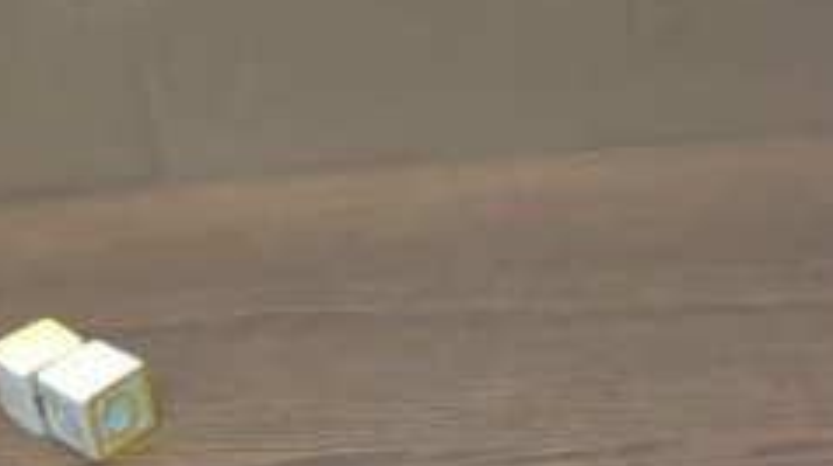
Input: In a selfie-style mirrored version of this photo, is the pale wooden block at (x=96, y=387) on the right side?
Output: yes
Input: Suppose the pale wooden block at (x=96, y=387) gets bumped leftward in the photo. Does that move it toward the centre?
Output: no
